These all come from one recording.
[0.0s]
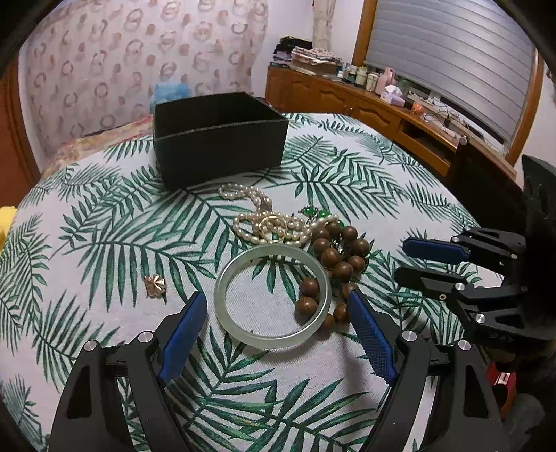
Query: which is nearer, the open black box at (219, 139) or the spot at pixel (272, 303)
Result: The spot at pixel (272, 303)
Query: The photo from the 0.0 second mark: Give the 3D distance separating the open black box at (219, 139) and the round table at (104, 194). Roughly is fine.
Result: 6 inches
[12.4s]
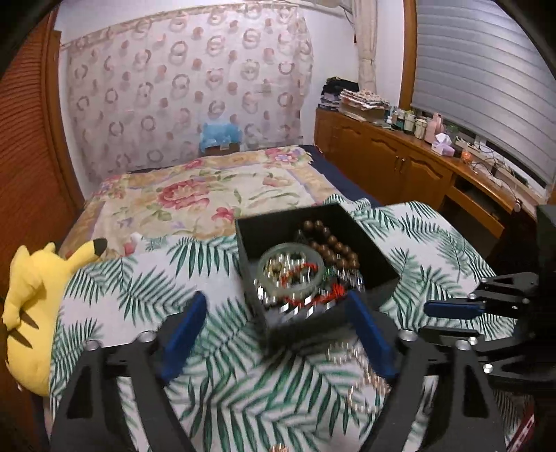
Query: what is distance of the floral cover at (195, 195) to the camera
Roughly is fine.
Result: 37 inches
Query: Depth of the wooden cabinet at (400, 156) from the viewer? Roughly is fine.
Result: 47 inches
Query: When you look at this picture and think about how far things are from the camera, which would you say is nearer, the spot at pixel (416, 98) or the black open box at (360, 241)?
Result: The black open box at (360, 241)
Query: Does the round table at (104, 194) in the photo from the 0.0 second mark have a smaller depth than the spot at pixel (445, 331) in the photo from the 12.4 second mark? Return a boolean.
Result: False
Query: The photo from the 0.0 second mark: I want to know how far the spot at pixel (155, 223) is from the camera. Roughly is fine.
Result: 6 inches
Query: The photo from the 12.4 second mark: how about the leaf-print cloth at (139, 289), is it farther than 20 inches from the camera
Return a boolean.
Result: False
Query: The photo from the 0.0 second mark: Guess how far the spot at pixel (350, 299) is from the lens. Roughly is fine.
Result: 4 inches
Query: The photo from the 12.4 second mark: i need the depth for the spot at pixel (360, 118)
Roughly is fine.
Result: 56 inches
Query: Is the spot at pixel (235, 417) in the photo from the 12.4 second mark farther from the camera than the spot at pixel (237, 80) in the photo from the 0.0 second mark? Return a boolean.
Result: False
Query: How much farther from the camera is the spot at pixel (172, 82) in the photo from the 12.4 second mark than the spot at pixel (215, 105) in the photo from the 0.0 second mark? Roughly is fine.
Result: 41 inches
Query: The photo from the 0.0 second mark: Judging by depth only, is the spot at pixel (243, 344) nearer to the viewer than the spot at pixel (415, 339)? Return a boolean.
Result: False
